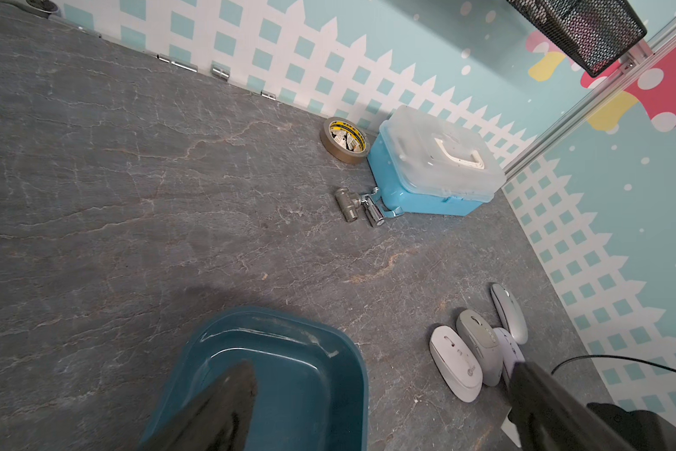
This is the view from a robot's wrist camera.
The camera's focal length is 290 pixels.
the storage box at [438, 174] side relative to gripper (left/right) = right
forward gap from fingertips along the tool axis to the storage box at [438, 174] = 0.414 m
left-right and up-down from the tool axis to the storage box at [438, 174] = 0.105 m right, 0.075 m down
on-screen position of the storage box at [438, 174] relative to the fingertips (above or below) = above
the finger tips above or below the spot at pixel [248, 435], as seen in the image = above
